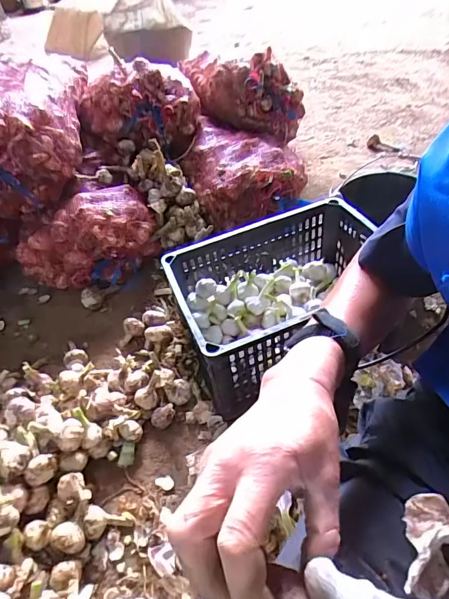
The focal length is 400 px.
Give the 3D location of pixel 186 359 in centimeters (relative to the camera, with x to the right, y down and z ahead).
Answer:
(-8.7, 13.6, 90.8)

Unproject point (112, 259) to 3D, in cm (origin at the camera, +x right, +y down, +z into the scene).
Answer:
(-29.2, -10.5, 104.6)

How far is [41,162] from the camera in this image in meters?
0.955

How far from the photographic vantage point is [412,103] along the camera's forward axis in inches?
70.46

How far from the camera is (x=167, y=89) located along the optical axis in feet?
3.869

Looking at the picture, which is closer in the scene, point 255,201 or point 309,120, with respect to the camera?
point 255,201

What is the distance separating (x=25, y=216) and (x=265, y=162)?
2.220 ft

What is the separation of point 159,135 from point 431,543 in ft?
3.796

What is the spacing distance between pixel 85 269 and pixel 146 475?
1.727 feet

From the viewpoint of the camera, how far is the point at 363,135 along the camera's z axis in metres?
1.602

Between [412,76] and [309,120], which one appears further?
[412,76]

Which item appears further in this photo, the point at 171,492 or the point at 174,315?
the point at 174,315

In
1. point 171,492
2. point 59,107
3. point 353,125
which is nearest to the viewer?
point 171,492

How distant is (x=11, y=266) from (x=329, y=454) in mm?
1162

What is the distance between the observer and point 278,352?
29.93 inches

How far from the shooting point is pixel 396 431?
0.399 m

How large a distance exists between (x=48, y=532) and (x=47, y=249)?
2.115 ft

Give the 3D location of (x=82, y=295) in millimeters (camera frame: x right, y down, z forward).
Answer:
(-372, -10, 1046)

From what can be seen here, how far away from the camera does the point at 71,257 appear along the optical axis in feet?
3.358

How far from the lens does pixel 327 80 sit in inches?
79.41

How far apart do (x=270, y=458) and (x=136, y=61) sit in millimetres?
1192

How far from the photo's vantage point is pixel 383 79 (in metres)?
2.008

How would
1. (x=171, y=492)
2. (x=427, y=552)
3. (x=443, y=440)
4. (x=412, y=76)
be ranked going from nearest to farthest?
(x=427, y=552), (x=443, y=440), (x=171, y=492), (x=412, y=76)
